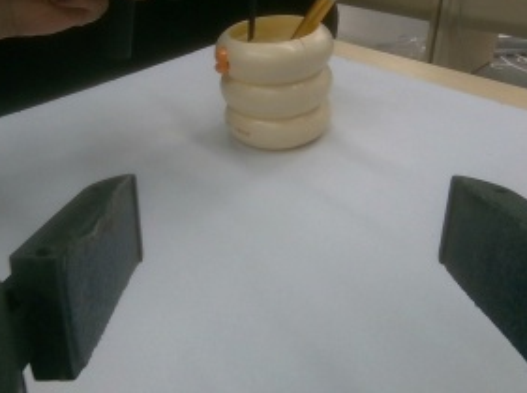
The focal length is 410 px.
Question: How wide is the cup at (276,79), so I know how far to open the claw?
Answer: Probably around 0.096 metres.

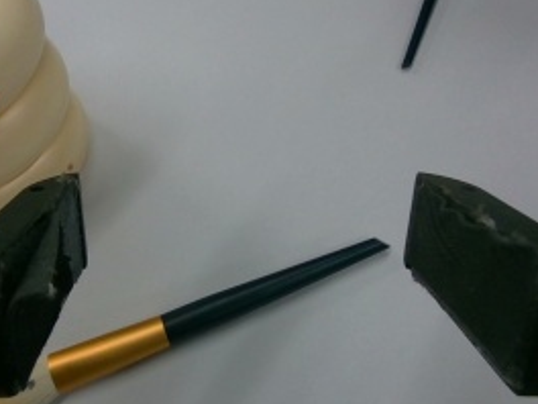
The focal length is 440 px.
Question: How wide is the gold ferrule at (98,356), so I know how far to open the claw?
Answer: Probably around 0.014 metres.

